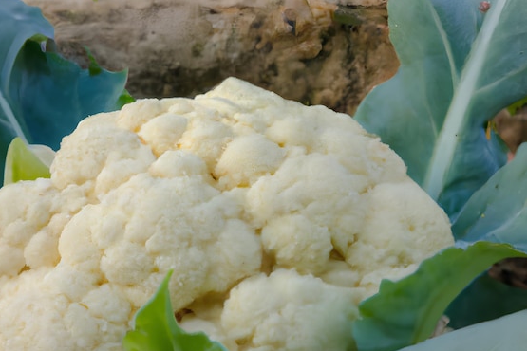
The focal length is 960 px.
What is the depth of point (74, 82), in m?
0.529
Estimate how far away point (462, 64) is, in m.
0.480
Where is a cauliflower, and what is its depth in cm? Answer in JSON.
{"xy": [221, 241], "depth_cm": 37.8}
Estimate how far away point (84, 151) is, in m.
0.408
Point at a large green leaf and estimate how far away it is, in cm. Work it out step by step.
Pixel: (422, 298)
Endpoints: (357, 345), (507, 245)
Apparent size = √((507 − 357)² + (345 − 245)²) = 180 px
True size ≈ 6.8 cm
Depth = focal length × true size / apparent size = 960 × 6.8 / 180 = 36.3 cm
